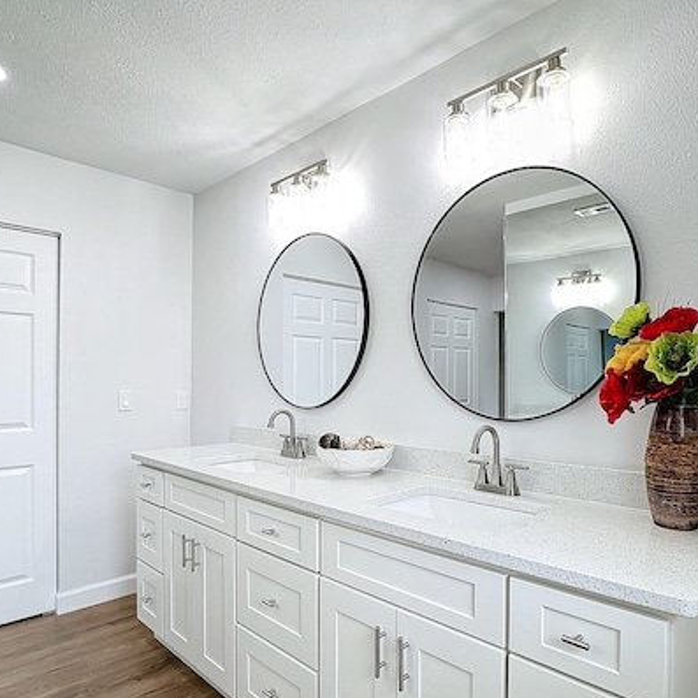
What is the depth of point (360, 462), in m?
1.979
